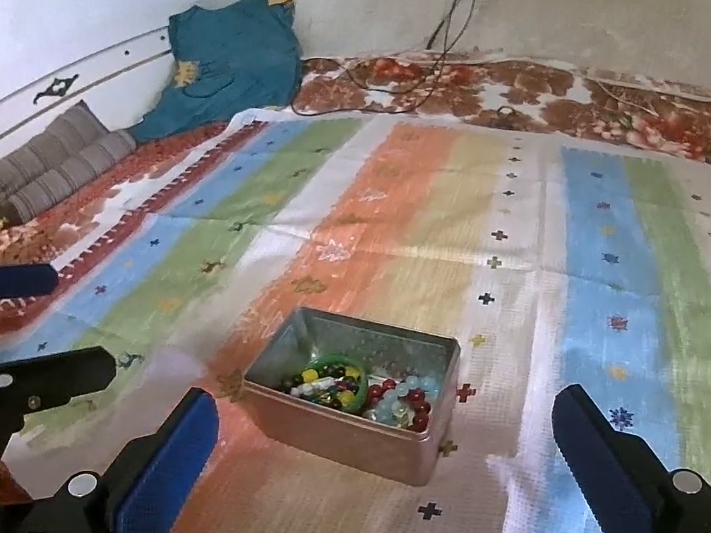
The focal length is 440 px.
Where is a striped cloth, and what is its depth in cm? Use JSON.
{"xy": [605, 310], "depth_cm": 41.5}
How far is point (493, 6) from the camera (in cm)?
91.6
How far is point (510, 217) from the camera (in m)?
0.553
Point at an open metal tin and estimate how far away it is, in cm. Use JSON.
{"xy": [354, 440], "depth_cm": 27.9}
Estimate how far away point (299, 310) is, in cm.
35.9
